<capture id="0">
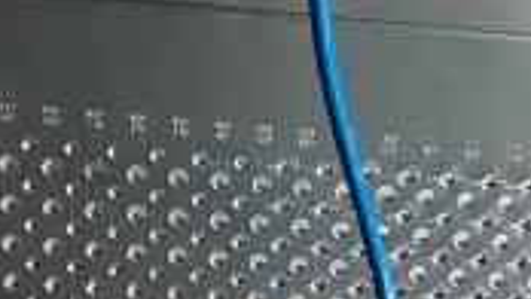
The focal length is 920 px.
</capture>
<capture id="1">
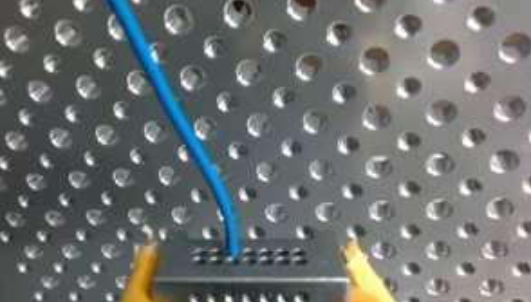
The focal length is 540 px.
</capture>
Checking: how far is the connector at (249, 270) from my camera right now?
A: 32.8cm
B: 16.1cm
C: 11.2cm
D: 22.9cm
C
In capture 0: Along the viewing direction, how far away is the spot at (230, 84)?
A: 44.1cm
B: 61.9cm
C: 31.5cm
A
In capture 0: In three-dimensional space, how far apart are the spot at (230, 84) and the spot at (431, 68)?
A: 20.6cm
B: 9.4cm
B
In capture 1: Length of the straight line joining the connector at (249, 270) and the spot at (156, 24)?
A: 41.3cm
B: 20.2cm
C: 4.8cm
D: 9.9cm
D
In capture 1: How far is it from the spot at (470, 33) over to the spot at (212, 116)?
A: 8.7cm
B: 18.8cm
A
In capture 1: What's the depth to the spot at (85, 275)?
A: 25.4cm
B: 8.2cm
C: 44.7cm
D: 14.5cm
A
